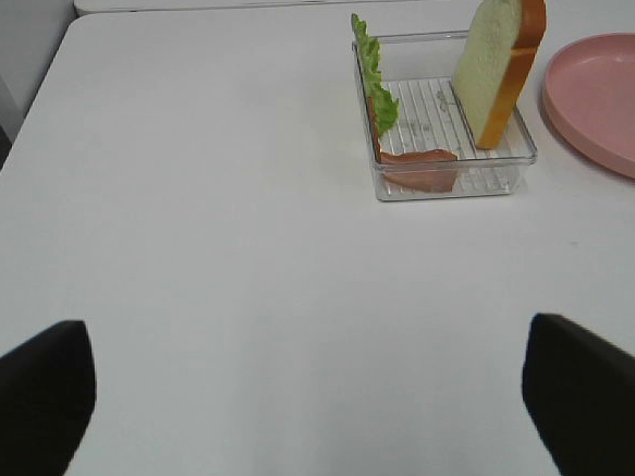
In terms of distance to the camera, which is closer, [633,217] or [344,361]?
[344,361]

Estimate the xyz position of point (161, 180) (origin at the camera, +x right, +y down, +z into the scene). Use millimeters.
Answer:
(-143, -53, 489)

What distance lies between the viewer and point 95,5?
676 mm

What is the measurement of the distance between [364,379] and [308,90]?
1.060 ft

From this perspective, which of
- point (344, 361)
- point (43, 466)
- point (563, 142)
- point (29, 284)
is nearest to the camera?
point (43, 466)

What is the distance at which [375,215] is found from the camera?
1.518 ft

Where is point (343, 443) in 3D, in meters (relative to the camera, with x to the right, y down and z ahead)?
(0.016, 0.129, 0.347)

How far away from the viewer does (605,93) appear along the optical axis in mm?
553

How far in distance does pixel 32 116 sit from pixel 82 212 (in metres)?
0.16

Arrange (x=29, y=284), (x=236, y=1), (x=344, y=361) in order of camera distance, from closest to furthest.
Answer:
(x=344, y=361), (x=29, y=284), (x=236, y=1)

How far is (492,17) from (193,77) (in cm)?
31.2

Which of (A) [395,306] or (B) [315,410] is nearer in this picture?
(B) [315,410]

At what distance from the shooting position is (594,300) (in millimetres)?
411

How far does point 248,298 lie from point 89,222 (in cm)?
16.1

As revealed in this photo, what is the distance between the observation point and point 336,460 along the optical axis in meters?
0.34

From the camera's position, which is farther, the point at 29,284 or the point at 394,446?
the point at 29,284

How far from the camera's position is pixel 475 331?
1.296ft

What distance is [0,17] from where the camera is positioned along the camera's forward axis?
51.9 cm

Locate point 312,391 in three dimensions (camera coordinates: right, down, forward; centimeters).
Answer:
(-0.4, 10.3, 36.7)

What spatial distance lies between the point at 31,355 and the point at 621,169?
0.50 meters

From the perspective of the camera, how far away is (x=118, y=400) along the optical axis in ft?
1.20

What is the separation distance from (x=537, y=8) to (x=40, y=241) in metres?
0.44

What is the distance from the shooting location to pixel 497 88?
1.512 feet
